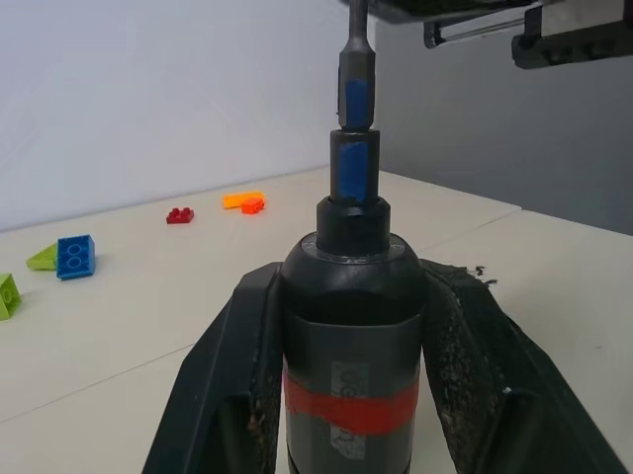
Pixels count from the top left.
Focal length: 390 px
Tell me how far into the scene the spot at (396, 352) sits, measured from the camera. In cm, please.

8.3 centimeters.

Tell me how far into the scene the driver at pixel (351, 327) sits, measured from the camera. In cm, please.

8.0 centimeters.

Tell me how far into the scene the spot at (125, 371) sits, measured from the camera. In cm, please.

26.9 centimeters.

